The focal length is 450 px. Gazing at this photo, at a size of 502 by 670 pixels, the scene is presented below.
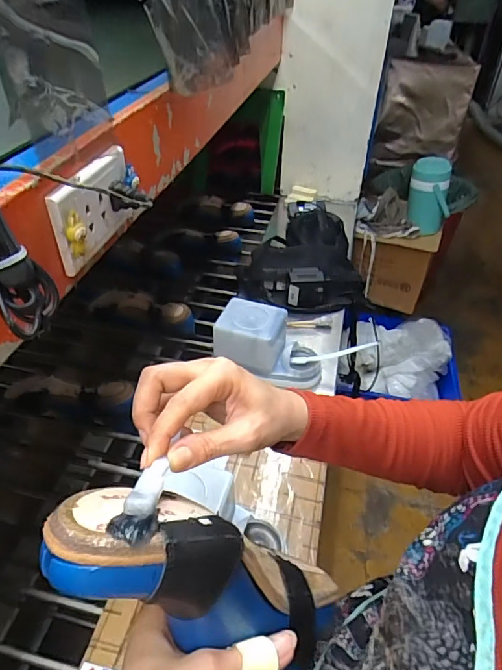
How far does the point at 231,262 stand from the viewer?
1.242 m

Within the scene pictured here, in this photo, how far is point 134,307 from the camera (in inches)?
38.62

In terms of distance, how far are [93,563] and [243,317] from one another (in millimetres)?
623

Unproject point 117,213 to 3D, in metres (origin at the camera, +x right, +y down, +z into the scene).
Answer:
(-0.127, -0.116, 0.433)

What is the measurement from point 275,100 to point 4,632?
1.360 m

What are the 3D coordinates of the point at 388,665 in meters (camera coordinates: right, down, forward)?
(0.064, 0.153, 0.211)

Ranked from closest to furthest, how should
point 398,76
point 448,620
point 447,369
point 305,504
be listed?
1. point 448,620
2. point 305,504
3. point 447,369
4. point 398,76

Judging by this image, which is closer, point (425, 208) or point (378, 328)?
point (425, 208)

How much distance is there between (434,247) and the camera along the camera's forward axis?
149.1 cm

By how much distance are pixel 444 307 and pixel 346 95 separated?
1520 mm

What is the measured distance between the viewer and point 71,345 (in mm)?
980

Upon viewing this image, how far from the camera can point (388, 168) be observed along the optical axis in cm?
237.6

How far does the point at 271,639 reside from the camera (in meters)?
0.268

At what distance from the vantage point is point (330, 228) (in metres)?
1.196

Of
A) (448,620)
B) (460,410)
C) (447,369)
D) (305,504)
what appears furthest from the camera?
(447,369)

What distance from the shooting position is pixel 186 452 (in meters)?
0.278

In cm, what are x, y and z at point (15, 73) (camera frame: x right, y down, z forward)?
(-14.6, -16.2, 28.1)

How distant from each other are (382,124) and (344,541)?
192.6cm

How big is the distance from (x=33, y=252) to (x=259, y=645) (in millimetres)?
326

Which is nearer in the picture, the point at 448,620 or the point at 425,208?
the point at 448,620

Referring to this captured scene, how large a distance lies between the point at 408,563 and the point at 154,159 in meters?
0.468

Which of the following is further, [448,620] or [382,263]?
[382,263]

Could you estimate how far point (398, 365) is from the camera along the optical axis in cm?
154.5
